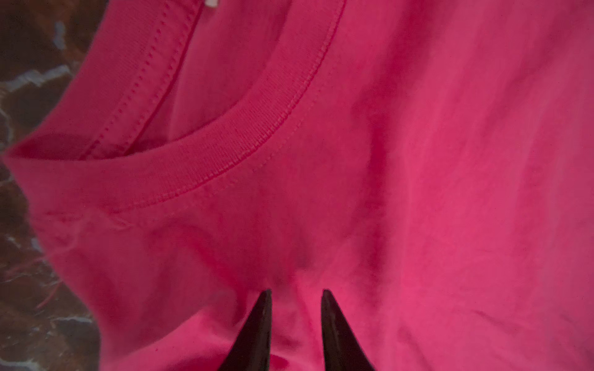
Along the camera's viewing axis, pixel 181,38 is 80 millimetres out.
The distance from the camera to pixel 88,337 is 101 millimetres.
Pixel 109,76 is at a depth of 79 millimetres.
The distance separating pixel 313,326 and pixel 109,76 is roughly 144 millimetres.
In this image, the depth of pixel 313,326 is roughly 117 millimetres.
